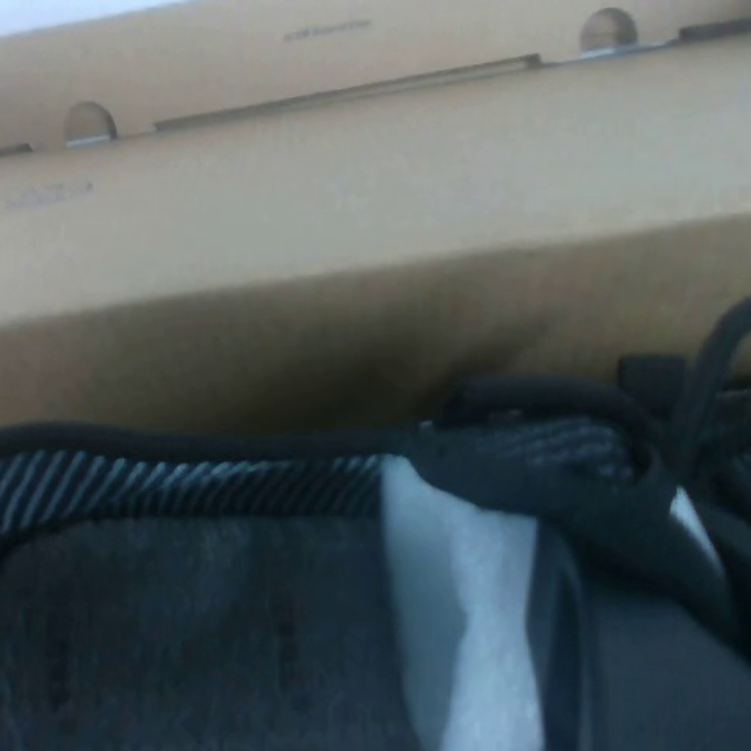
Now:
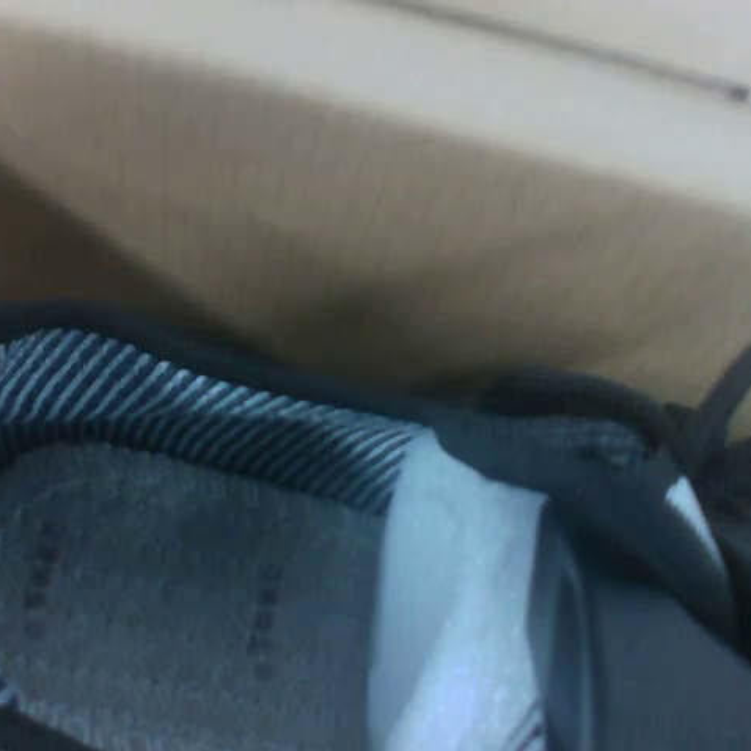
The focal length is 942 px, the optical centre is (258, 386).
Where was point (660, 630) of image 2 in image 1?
on the gripper
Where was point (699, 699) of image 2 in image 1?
on the gripper
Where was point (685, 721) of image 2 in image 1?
on the gripper
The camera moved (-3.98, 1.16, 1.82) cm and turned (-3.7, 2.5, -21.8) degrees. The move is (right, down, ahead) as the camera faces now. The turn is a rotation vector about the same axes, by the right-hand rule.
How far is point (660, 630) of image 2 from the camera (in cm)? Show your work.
Match in image 1: it moves with the camera, so can't triangulate
Depth by eye ≈ 8.4 cm
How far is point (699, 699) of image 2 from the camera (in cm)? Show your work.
Match in image 1: it moves with the camera, so can't triangulate
Depth by eye ≈ 7.3 cm
